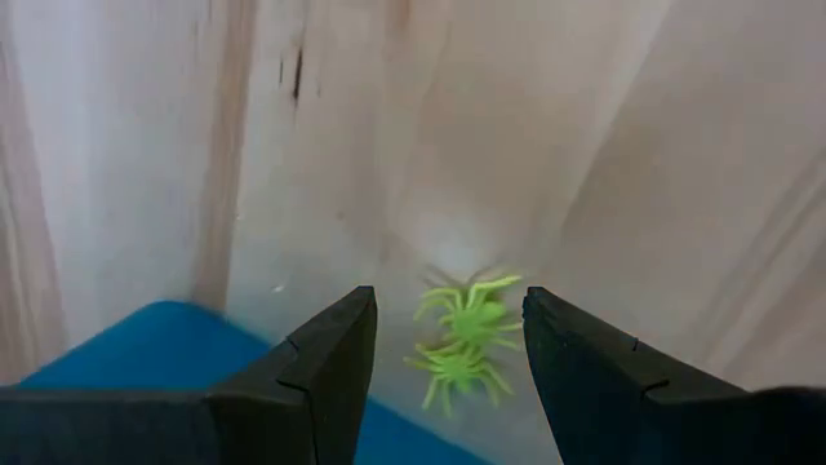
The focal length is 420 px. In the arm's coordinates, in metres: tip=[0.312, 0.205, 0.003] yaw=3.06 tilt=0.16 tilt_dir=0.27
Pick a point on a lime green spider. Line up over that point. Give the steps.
Lime green spider: pixel (474, 308)
Spot straight below the gripper: (457, 284)
Offset right in the picture ≈ 0.005 m
Offset up in the picture ≈ -0.007 m
Picture right, in the arm's axes = (cos(yaw), sin(yaw)) = (cos(3.06), sin(3.06)) = (-0.997, 0.082)
Picture up, in the arm's axes = (-sin(yaw), cos(yaw)) = (-0.082, -0.997)
Move = offset right × picture right + offset up × picture up = 0.005 × (-0.997, 0.082) + (-0.007) × (-0.082, -0.997) = (-0.004, 0.007) m
New position = tip + move = (0.312, 0.205) + (-0.004, 0.007) = (0.308, 0.212) m
Distance to move = √((-0.004)² + 0.007²) = 0.008 m
Lined up before the move (within 0.02 m)? 0.008 < 0.02, so yes
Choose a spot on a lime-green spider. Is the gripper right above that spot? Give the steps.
Lime-green spider: pixel (457, 368)
Spot straight below the gripper: (457, 284)
Offset right in the picture ≈ 0.001 m
Offset up in the picture ≈ -0.031 m
Picture right, in the arm's axes = (cos(yaw), sin(yaw)) = (cos(3.06), sin(3.06)) = (-0.997, 0.082)
Picture up, in the arm's axes = (-sin(yaw), cos(yaw)) = (-0.082, -0.997)
Move = offset right × picture right + offset up × picture up = 0.001 × (-0.997, 0.082) + (-0.031) × (-0.082, -0.997) = (0.002, 0.031) m
New position = tip + move = (0.312, 0.205) + (0.002, 0.031) = (0.314, 0.236) m
Distance to move = √(0.002² + 0.031²) = 0.031 m
Lined up (within 0.02 m)? 0.031 ≥ 0.02, so no
